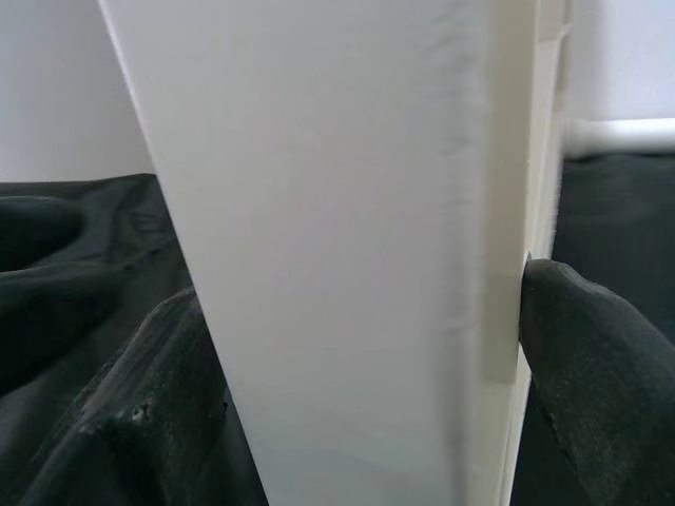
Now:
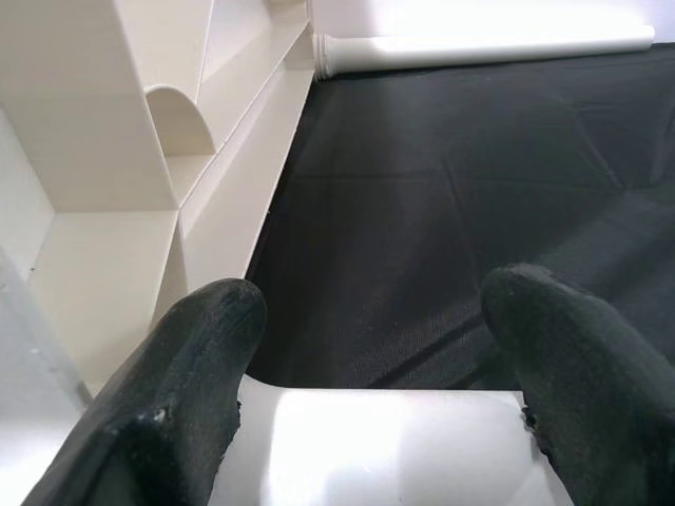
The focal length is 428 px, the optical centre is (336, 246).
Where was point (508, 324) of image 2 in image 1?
on the gripper
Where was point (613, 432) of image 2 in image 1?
on the gripper
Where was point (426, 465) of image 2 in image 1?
out of view
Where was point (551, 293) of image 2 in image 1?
on the gripper
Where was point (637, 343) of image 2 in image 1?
on the gripper
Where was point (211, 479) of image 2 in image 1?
on the gripper
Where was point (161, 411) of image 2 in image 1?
on the gripper
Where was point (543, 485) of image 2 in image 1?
out of view
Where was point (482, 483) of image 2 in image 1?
out of view
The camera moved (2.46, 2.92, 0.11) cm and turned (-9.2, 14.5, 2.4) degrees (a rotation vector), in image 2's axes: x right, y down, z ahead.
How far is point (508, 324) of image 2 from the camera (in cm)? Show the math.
Same point in image 1: it moves with the camera, so can't triangulate
Estimated depth ≈ 8.8 cm
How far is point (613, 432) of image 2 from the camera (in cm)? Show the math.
Same point in image 1: it moves with the camera, so can't triangulate
Estimated depth ≈ 6.1 cm
